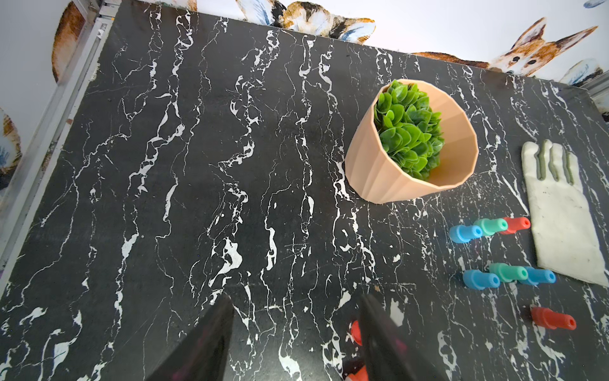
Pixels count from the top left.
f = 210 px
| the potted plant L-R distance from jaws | Right: 11 cm. |
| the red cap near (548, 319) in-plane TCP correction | Right: 36 cm, then down: 21 cm. |
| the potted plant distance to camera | 22 cm. |
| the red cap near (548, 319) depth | 31 cm. |
